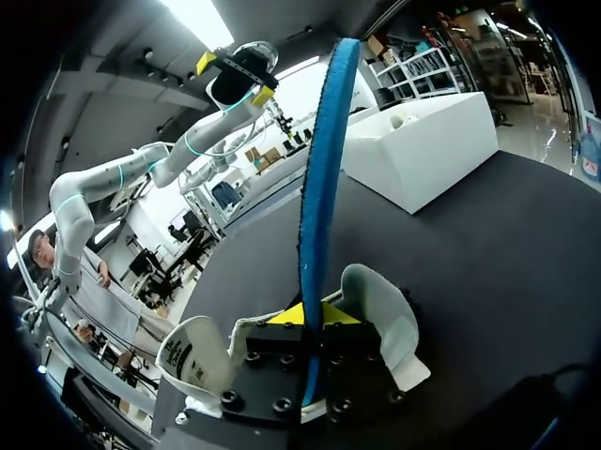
Distance between the spot at pixel x=190, y=357 and the spot at pixel x=218, y=340 please
(in inches)
1.1 in
Distance between the spot at pixel x=291, y=97 and the spot at pixel x=373, y=280 please
(in inches)
186.4 in
Distance between the spot at pixel x=283, y=91 and the spot at pixel x=419, y=202 please
(in inches)
183.1 in
Along the viewing direction, how far away is the spot at pixel x=373, y=280? (in inches)
4.6 in
Compute the depth of the spot at pixel x=419, y=202 in camera coordinates. (in inches)
11.6 in
Depth-wise, the spot at pixel x=283, y=91 or the spot at pixel x=218, y=340: which comes first?
the spot at pixel x=218, y=340
What depth does the camera see the spot at pixel x=190, y=357 at? (in inches)
3.6 in
